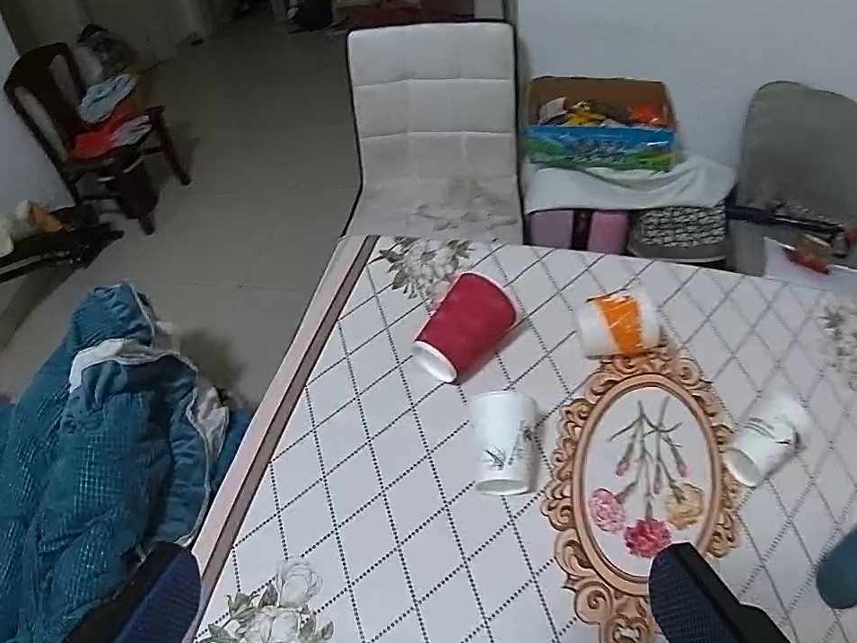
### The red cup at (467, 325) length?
131mm

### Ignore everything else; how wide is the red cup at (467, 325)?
86mm

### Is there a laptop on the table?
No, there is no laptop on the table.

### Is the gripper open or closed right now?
It is open.

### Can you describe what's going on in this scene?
A table with a floral and diamond-patterned cover has several paper cups on it, including a red one and some white ones. Around it are a white padded chair, a box full of assorted items, and a bundle of blue bedding. A dark wooden chair with clothes piled on it stands farther back on the tiled floor.

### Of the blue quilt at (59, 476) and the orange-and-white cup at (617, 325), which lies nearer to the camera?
The orange-and-white cup

